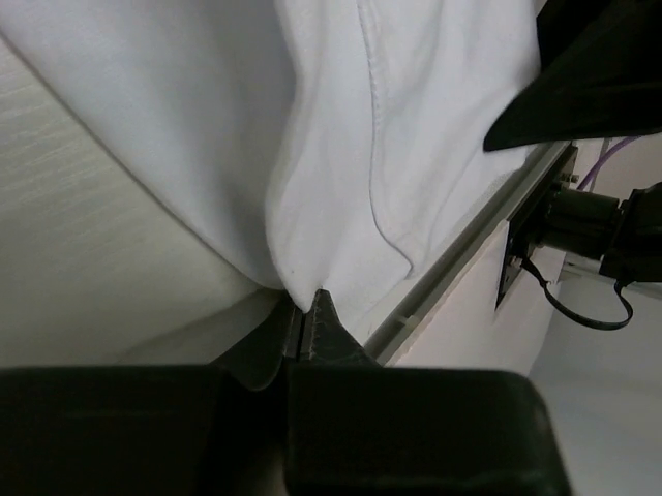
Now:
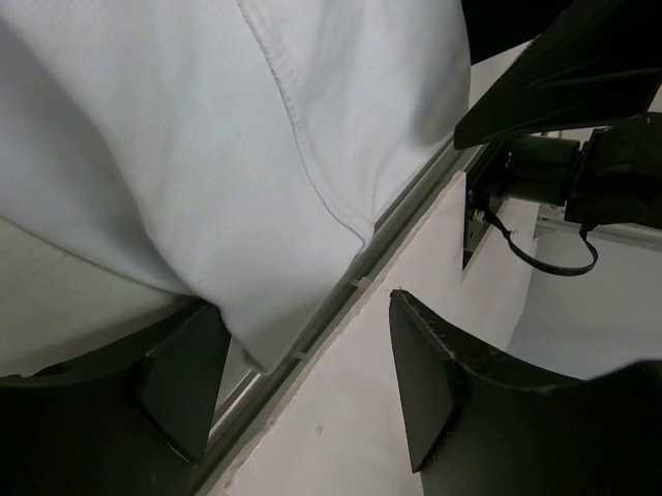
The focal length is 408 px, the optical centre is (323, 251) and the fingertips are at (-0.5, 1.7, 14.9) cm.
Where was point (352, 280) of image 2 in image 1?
[400, 317]
